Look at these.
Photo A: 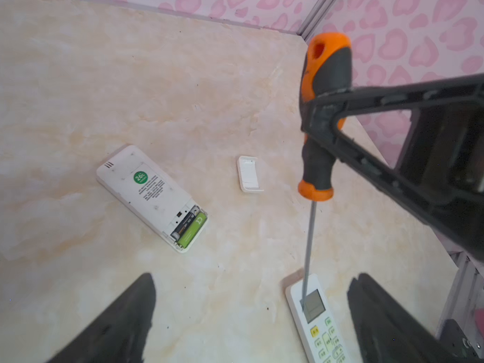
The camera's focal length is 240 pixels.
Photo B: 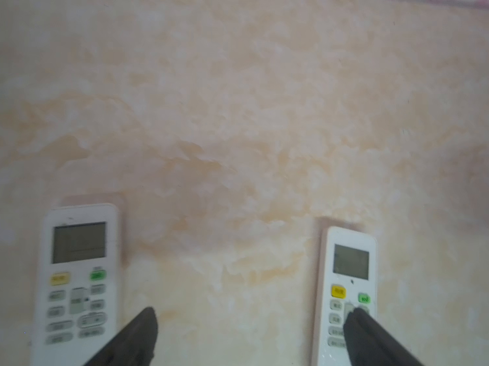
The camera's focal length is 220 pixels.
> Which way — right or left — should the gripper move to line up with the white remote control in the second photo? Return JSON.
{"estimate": "left"}
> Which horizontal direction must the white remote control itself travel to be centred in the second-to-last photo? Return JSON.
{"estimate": "right"}
